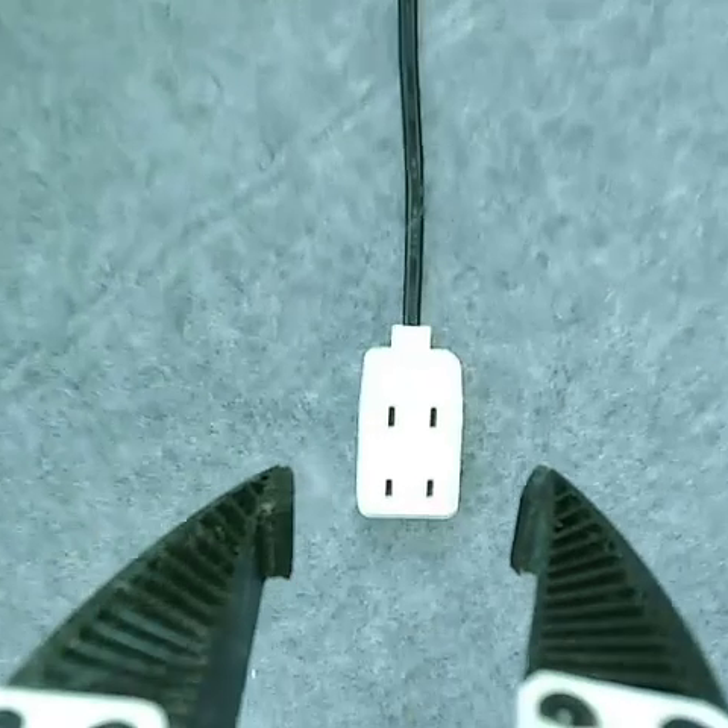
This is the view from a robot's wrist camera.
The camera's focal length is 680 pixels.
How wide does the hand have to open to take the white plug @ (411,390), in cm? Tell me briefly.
The real width of the white plug @ (411,390) is roughly 3.0 centimeters.
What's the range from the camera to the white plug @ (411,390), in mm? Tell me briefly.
From the viewpoint of this photo, the white plug @ (411,390) is 194 millimeters away.
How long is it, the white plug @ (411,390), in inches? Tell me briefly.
In real life, the white plug @ (411,390) is about 2.2 inches long.
